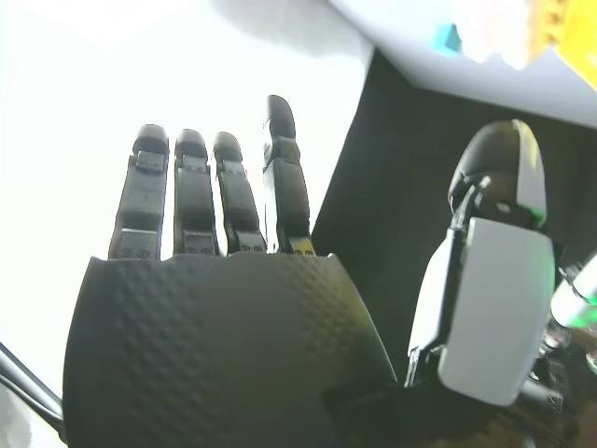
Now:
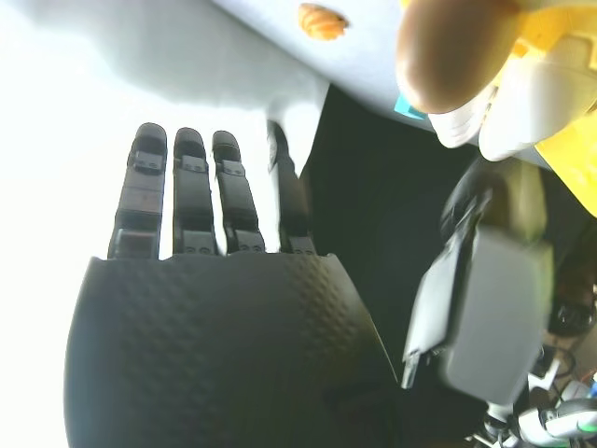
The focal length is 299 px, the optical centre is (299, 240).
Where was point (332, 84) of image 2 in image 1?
[377, 48]
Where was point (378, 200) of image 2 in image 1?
[415, 165]
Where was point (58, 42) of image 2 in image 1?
out of view
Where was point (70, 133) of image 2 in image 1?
[167, 39]
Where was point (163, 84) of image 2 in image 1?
[237, 13]
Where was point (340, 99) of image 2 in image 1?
[384, 68]
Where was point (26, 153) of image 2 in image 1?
[135, 48]
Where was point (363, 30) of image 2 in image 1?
out of view
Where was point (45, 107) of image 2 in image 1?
[153, 13]
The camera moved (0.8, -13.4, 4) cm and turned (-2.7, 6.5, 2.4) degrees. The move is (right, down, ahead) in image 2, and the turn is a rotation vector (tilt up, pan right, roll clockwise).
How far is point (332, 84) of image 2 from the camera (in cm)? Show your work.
Same point in image 1: (377, 48)
Lens distortion: too large to triangulate
Depth ~ 51.7 cm
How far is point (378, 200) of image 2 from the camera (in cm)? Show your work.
Same point in image 1: (415, 165)
Lens distortion: small
Without the rotation = (415, 165) rotated by (2.7, -6.5, -2.4) degrees = (375, 149)
Shift in y = 149 - 200 = -51 px
Pixels from centre = 149 - 240 = -91 px
Depth = (focal length * move down - pixels from centre * move ahead) / shift = (299 * (-13.4) - (-91) * 4) / (-51) = (-4006.6 - (-364)) / (-51) = -3642.6 / (-51) = 71.4 cm
